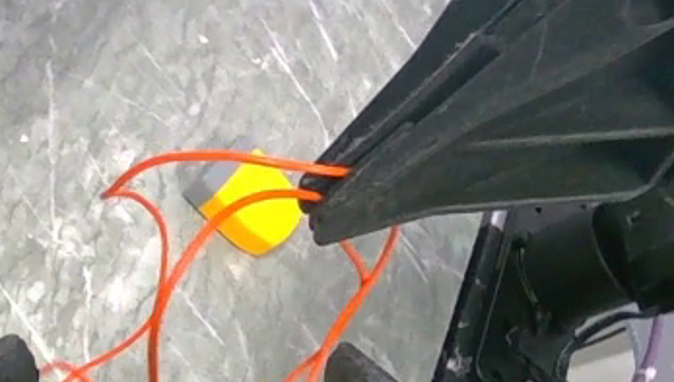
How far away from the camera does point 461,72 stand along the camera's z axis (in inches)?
6.76

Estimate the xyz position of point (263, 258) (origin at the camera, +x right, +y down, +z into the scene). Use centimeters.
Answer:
(-3.9, 3.5, 43.0)

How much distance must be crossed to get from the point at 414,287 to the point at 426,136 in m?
0.329

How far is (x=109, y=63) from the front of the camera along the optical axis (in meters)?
0.419

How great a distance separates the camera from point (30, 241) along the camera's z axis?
34.9cm

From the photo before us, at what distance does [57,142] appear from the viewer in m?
0.380

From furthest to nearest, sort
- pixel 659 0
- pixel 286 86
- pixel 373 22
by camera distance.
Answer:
1. pixel 373 22
2. pixel 286 86
3. pixel 659 0

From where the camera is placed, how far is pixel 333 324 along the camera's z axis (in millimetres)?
441

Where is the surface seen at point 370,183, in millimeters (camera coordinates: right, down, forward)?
(6, -1, 177)

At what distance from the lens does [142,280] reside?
377 millimetres

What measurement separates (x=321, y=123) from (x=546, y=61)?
1.124 feet

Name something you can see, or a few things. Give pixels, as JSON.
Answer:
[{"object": "orange cable", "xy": [154, 371]}]

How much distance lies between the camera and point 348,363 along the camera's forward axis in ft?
0.425

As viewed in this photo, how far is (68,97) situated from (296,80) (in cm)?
15.1

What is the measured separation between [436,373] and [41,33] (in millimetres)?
279

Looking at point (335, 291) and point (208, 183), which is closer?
point (208, 183)

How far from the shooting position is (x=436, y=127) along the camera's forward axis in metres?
0.172

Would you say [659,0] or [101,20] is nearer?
[659,0]
